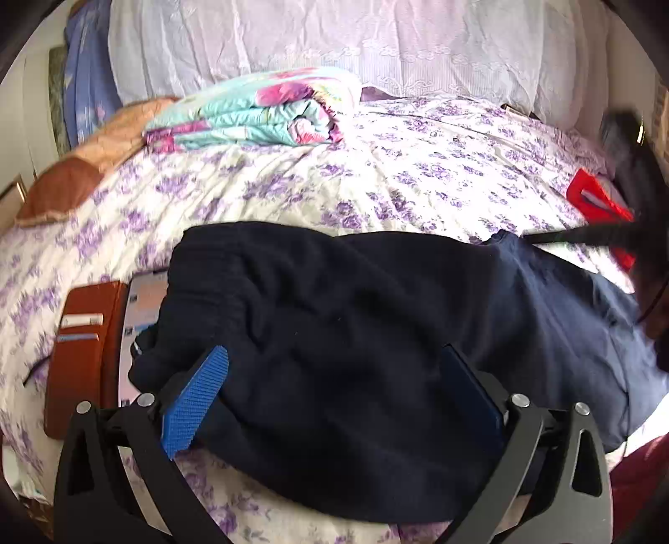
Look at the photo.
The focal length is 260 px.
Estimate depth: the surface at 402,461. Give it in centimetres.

10.3 cm

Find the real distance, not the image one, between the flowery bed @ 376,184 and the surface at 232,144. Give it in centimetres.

27.0 cm

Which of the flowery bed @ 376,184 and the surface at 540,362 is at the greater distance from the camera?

the flowery bed @ 376,184

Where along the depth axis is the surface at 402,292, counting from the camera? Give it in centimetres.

15.2 cm

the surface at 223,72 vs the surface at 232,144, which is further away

the surface at 223,72

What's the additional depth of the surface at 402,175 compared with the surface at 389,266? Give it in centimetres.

18.9 cm

